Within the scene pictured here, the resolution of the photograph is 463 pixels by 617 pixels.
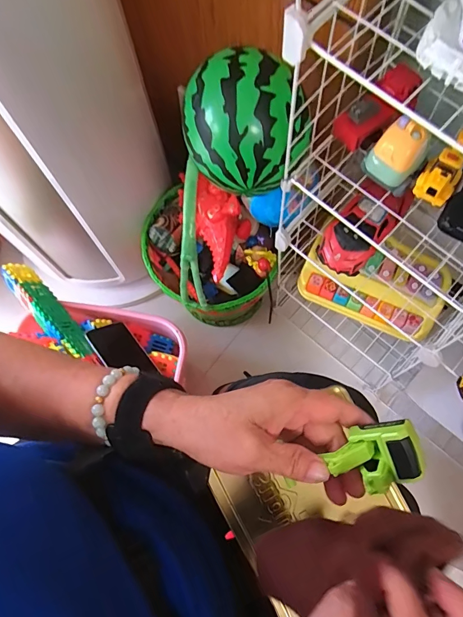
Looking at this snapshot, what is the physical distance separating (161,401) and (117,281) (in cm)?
73.3

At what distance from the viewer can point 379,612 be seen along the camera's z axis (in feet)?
0.532

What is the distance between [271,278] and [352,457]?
0.539m

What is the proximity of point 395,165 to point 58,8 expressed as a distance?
53.4 centimetres

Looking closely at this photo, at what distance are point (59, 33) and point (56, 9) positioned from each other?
0.041m

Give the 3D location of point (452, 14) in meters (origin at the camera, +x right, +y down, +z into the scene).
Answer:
(0.175, -0.222, 0.324)

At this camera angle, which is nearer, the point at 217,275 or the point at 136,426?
the point at 136,426

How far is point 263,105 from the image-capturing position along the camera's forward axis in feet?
1.584

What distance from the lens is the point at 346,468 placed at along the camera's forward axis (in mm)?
218

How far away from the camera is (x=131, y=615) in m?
0.203

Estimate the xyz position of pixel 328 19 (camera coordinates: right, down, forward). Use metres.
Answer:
(0.091, -0.253, 0.387)

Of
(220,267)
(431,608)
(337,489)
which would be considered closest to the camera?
(431,608)

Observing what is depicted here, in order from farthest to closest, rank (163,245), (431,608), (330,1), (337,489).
(163,245) → (330,1) → (337,489) → (431,608)

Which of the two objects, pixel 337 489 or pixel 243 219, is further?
pixel 243 219

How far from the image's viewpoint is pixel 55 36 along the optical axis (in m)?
0.691

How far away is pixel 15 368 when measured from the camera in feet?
0.944

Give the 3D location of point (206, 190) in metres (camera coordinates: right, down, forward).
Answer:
(-0.038, -0.198, 0.737)

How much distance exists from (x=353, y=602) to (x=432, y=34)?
403mm

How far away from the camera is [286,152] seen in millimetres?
496

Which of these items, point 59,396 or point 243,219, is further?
point 243,219

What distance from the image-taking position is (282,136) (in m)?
0.493

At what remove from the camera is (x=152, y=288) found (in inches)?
38.23

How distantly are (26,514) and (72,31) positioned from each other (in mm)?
732
